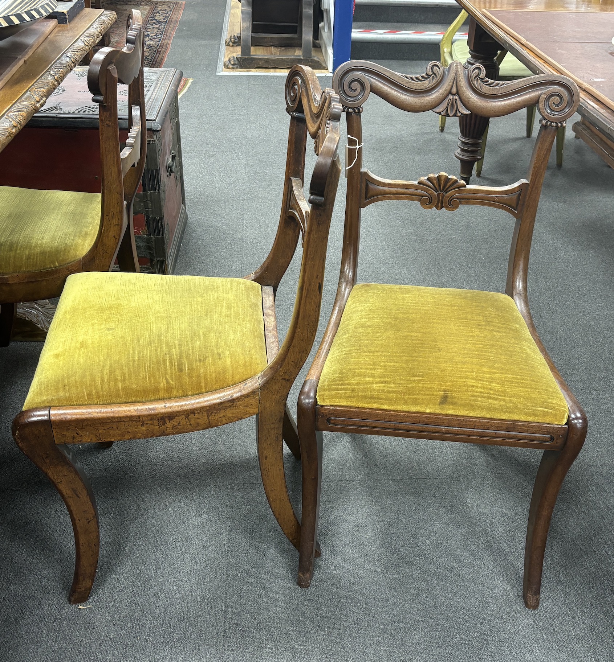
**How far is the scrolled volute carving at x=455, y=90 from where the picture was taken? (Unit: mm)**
Its depth is about 1742 mm.

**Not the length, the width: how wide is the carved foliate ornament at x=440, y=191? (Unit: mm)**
Best guess: 78 mm.

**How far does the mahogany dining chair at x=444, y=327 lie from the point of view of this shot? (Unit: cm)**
I'd estimate 170.3 cm.

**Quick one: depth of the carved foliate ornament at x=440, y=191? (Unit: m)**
1.804 m.

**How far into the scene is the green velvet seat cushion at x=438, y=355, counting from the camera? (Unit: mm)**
That's 1633 mm.

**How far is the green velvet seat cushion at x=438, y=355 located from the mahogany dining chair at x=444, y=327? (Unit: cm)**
~8.7 cm

